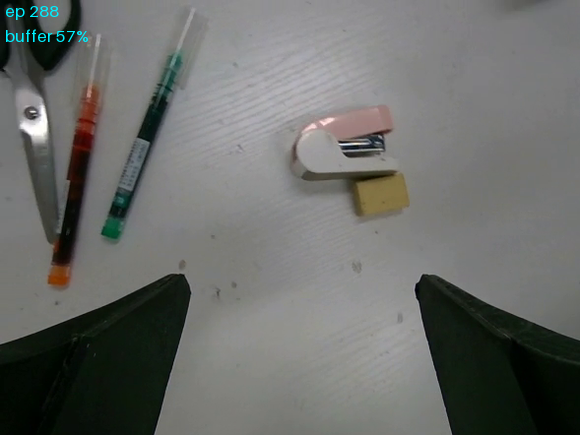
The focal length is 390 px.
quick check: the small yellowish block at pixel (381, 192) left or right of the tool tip right
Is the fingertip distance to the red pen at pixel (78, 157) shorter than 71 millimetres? nope
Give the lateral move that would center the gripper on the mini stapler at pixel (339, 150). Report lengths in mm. 19 right
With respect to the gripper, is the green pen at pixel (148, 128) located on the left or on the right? left
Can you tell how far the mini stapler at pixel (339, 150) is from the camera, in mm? 222
